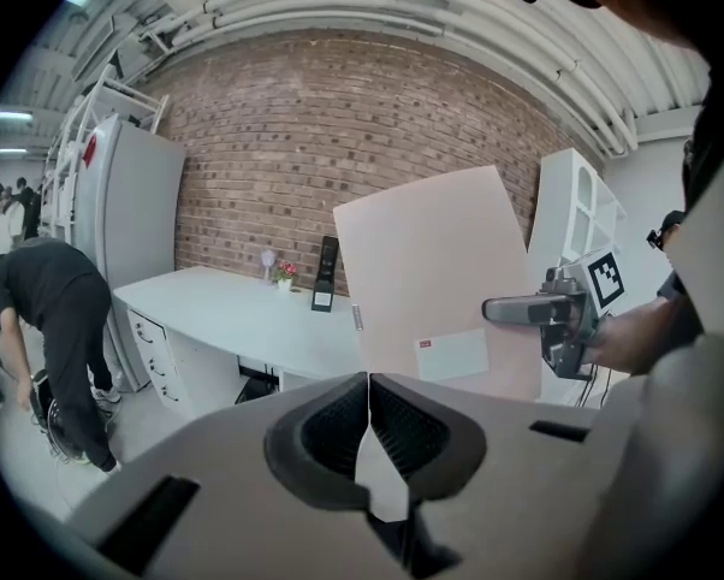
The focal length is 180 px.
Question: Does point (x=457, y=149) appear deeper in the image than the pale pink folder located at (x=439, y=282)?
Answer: yes

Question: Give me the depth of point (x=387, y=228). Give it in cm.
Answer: 23.1 cm

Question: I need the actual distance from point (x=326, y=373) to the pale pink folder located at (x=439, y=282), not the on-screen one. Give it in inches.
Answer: 15.2 in

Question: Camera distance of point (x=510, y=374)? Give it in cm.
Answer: 17.9 cm

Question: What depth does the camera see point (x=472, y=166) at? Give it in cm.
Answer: 80.8 cm

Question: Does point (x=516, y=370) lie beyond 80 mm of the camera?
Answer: yes

